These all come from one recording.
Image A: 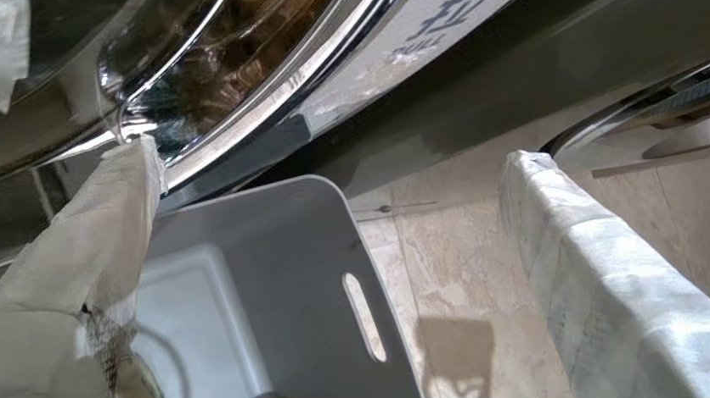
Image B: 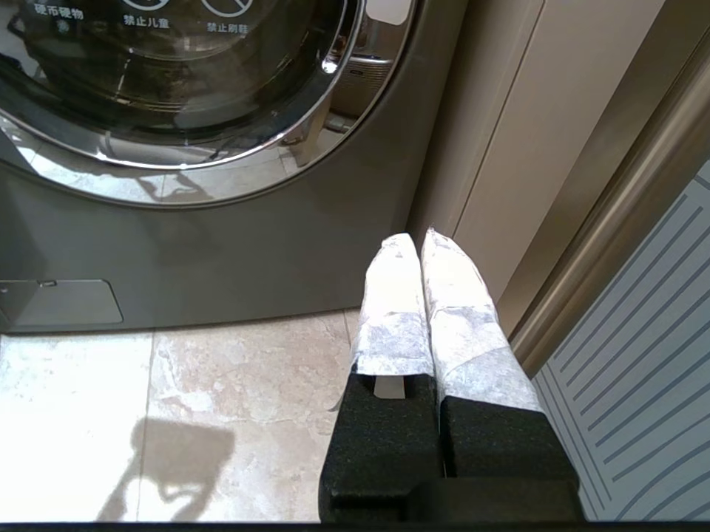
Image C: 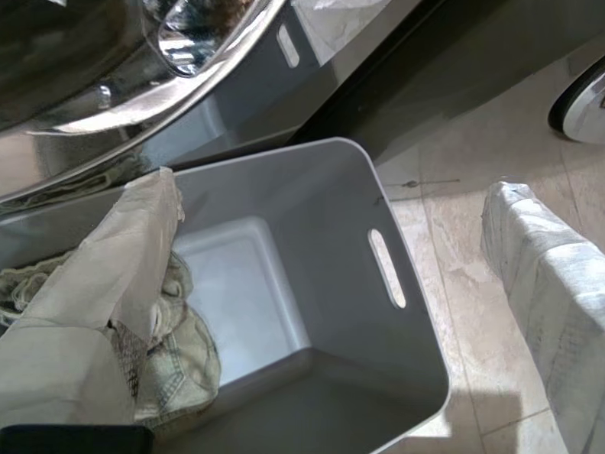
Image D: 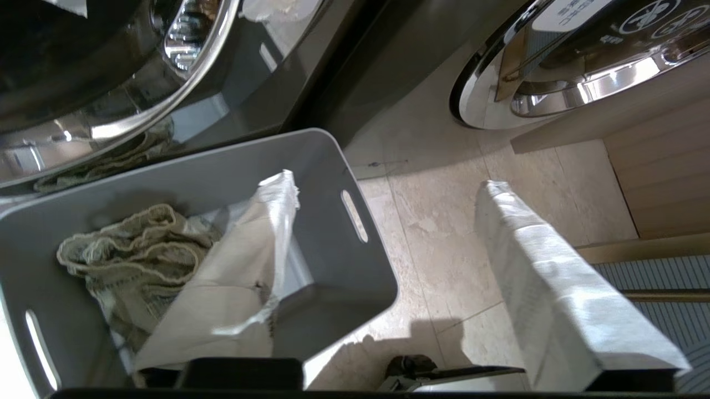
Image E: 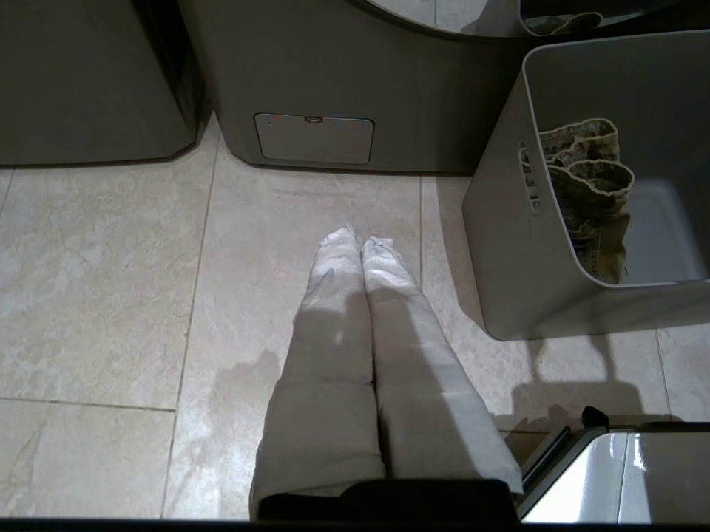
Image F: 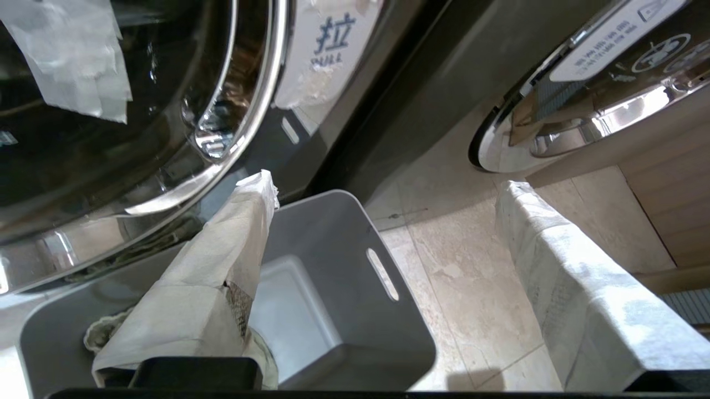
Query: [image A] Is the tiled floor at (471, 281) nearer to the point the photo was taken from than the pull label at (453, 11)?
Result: Nope.
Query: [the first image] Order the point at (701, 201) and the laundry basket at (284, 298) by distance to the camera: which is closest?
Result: The laundry basket at (284, 298).
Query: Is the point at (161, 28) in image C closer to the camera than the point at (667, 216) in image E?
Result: Yep.
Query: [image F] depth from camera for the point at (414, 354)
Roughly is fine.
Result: 462 mm.
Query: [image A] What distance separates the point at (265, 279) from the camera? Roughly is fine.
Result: 581 mm.
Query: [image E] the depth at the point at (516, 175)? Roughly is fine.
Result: 499 mm.
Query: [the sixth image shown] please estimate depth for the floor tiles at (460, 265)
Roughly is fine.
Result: 843 mm.
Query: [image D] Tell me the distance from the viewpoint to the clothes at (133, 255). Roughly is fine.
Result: 456 mm.
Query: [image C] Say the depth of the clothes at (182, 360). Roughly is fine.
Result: 566 mm.
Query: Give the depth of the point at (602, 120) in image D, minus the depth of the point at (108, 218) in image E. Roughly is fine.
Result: 190 mm.
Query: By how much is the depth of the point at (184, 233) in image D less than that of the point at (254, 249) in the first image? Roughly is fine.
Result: 102 mm.
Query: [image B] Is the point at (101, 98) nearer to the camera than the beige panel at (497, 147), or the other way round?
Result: The point at (101, 98).
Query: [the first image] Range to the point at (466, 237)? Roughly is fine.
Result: 871 mm.
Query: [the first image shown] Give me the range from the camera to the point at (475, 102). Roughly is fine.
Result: 344 mm.
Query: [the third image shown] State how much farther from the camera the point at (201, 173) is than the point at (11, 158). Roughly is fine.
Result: 140 mm.
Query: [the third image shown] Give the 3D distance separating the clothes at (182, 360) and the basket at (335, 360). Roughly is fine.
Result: 182 mm.
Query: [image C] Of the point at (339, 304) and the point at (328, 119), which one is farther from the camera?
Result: The point at (339, 304).
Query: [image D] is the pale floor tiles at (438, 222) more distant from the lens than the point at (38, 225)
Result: Yep.
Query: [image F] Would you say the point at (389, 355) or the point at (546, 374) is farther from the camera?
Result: The point at (546, 374).
